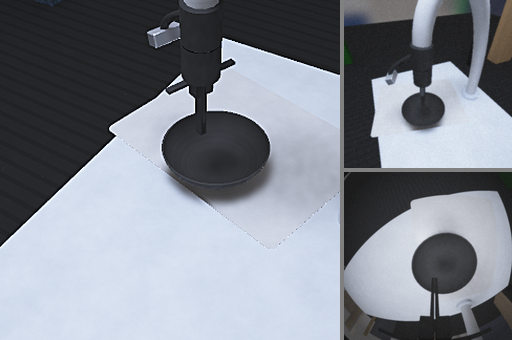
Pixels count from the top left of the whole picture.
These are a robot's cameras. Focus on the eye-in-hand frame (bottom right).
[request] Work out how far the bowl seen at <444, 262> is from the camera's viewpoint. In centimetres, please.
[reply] 23.8 centimetres
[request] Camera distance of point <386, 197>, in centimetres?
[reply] 70.7 centimetres
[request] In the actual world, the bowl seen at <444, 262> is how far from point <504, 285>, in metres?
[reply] 0.461 metres
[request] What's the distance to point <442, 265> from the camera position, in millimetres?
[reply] 241 millimetres
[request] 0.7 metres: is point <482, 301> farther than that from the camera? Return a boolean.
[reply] False
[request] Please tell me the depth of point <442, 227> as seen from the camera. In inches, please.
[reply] 8.3 inches
